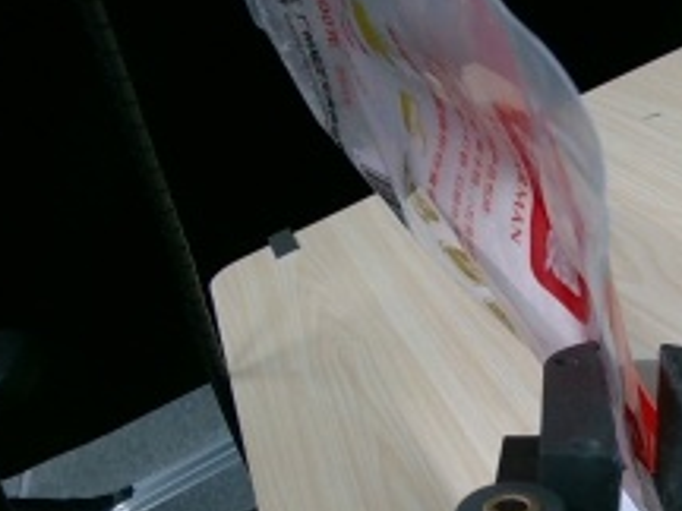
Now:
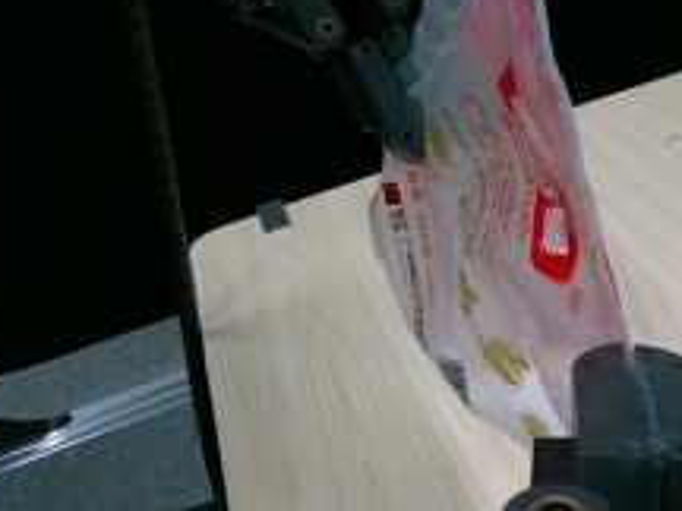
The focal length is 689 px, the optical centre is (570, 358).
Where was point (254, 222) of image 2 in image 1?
[266, 252]
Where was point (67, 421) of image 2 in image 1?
[130, 493]
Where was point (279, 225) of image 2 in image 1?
[289, 250]
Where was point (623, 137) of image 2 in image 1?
[604, 124]
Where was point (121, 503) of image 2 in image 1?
out of view
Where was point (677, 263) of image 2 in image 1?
[662, 221]
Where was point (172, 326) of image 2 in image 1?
[218, 393]
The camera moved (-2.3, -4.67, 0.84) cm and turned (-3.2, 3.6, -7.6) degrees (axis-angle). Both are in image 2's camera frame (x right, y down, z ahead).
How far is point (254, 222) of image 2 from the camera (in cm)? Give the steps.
In image 1: (266, 252)
Lens distortion: small
Corrected for the turn = (266, 252) rotated by (3.2, -3.6, 7.6) degrees = (229, 164)
Disparity in y = 164 - 222 = -58 px
Pixels from centre = 164 - 358 = -194 px
Depth = (focal length · move down - pixels from centre · move ahead) / disparity = (689 · (-4.67) - (-194) · 0.84) / (-58) = (-3217.63 - (-162.96)) / (-58) = -3054.67 / (-58) = 52.7 cm
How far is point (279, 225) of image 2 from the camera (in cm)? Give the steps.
In image 1: (289, 250)
Lens distortion: small
Corrected for the turn = (289, 250) rotated by (3.2, -3.6, 7.6) degrees = (254, 166)
Disparity in y = 166 - 225 = -59 px
Pixels from centre = 166 - 358 = -192 px
Depth = (focal length · move down - pixels from centre · move ahead) / disparity = (689 · (-4.67) - (-192) · 0.84) / (-59) = (-3217.63 - (-161.28)) / (-59) = -3056.35 / (-59) = 51.8 cm
